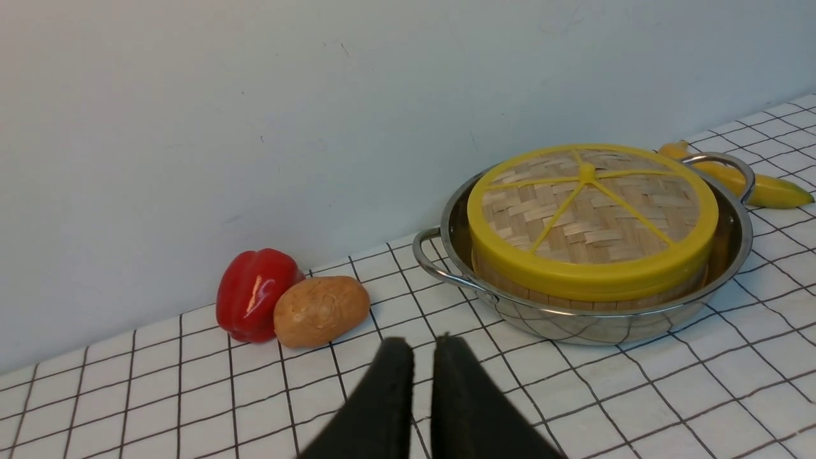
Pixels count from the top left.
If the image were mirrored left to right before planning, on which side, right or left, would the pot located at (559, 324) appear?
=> left
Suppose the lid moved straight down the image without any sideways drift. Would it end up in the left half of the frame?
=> no
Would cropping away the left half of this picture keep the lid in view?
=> yes
